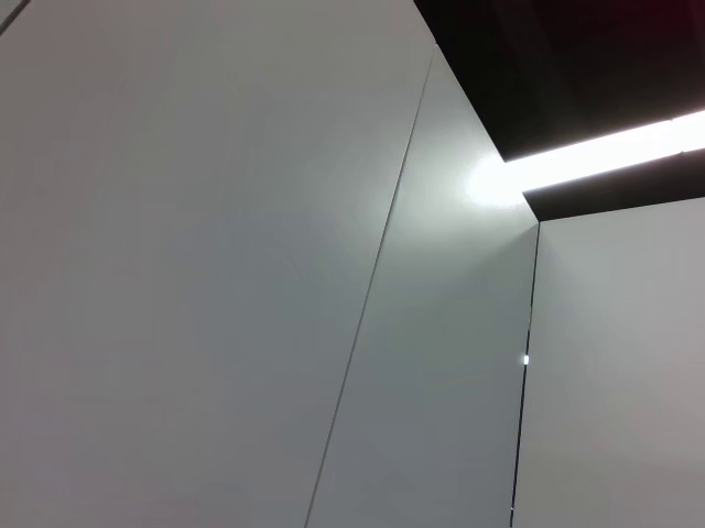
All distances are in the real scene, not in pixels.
Determine the distance from pixel (312, 238) to pixel (167, 281). Answer in a sentence. -> It comes to 18.0 centimetres.
I want to know how far pixel (329, 386) is from pixel (436, 509). Tell me briefly. -> About 24.0 centimetres.
Report the depth value at pixel (436, 509). Tell me briefly. -> 75.5 centimetres, roughly.
What distance separates pixel (312, 238) from the camera? Answer in a sentence. -> Its depth is about 62.8 centimetres.
